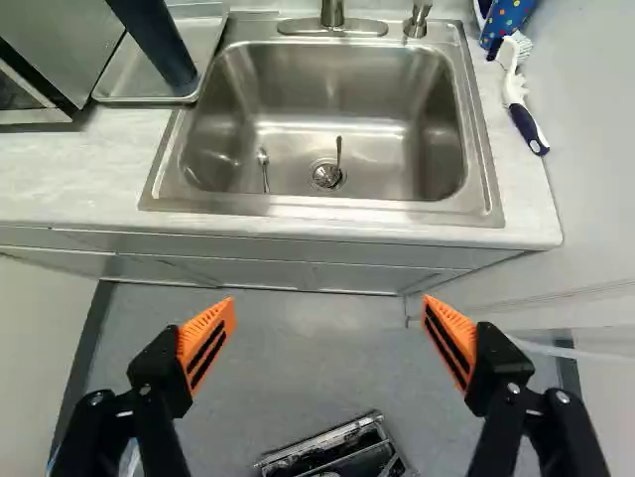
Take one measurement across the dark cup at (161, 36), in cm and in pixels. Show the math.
True span ≈ 7.5 cm
Endpoints: (143, 50), (176, 26)
Span in the image = √((176 - 143)² + (50 - 26)²) = 41 px
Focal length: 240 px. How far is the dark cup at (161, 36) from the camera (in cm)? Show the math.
Depth = focal length × true span / span in the image = 240 × 7.5 / 41 = 43.9 cm
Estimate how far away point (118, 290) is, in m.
1.22
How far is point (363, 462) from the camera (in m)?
0.94
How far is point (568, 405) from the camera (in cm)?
9.3
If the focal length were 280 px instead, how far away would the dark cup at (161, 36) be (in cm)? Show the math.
Depth = focal length × true span / span in the image = 280 × 7.5 / 41 = 51.2 cm
